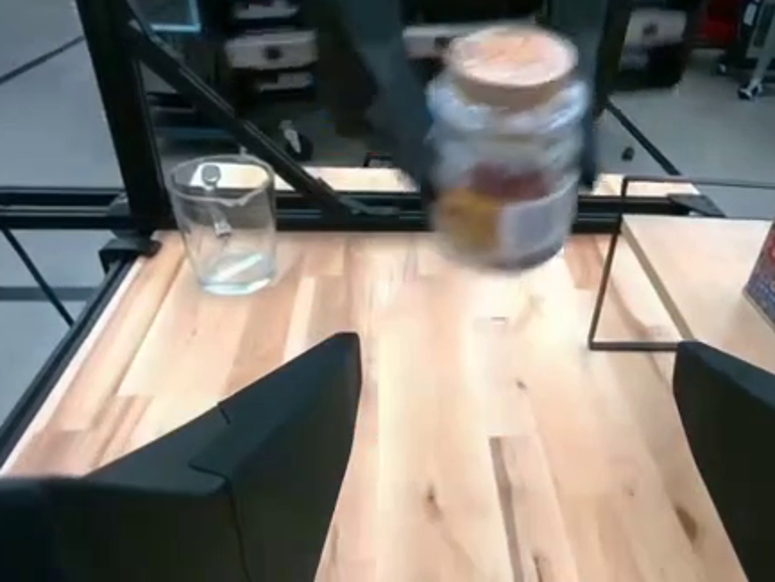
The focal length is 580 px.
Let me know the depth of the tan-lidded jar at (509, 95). 13.2 cm
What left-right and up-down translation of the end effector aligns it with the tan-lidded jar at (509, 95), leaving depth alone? Left 0.1 cm, up 4.5 cm
